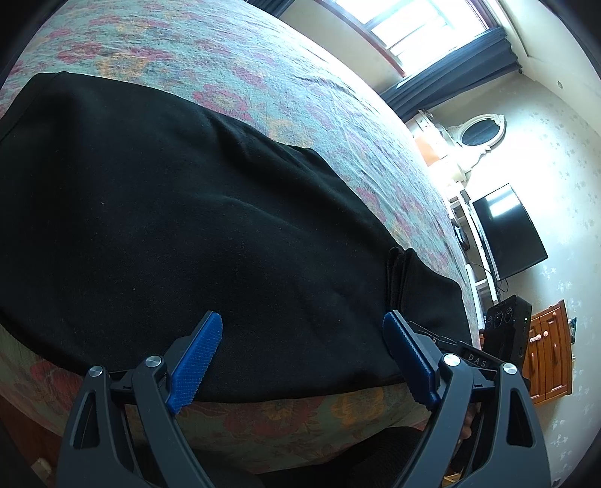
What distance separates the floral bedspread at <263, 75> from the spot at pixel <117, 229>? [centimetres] 37.4 cm
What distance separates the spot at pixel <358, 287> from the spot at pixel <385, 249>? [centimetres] 8.1 cm
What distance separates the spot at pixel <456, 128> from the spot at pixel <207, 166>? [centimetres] 337.0 cm
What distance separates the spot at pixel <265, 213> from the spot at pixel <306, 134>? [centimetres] 20.0 cm
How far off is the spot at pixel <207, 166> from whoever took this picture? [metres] 0.146 m
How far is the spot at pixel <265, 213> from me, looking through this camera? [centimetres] 16.8 cm
